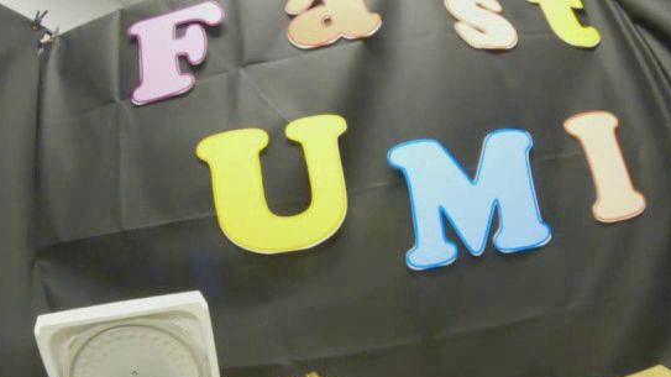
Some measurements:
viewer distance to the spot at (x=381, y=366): 830 mm.
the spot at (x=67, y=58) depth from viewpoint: 1016 mm.
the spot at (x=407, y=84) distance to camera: 942 mm.
